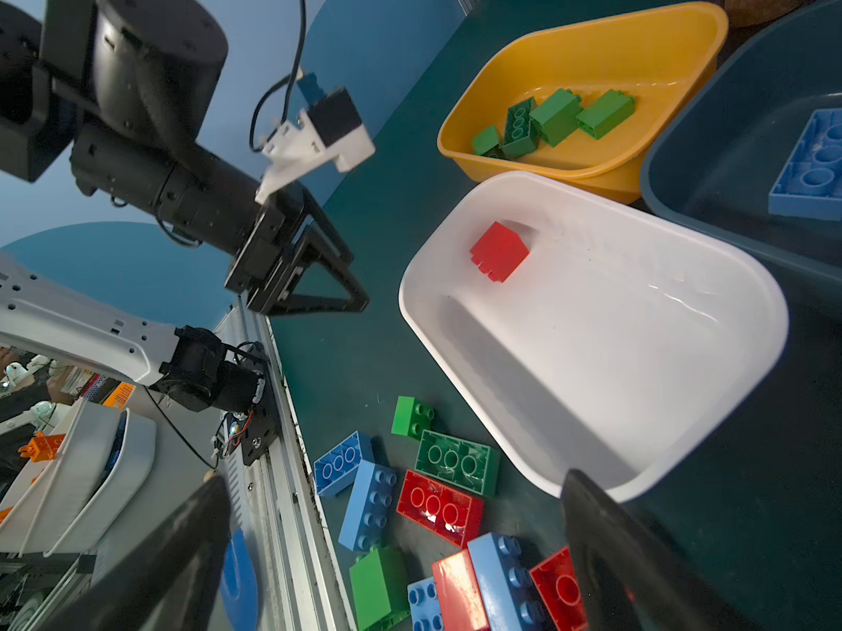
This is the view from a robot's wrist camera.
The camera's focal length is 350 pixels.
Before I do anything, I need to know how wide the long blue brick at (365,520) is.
approximately 35 mm
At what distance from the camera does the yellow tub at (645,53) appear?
approximately 327 mm
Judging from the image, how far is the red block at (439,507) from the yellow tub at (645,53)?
approximately 415 mm
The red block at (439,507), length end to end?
approximately 68 mm
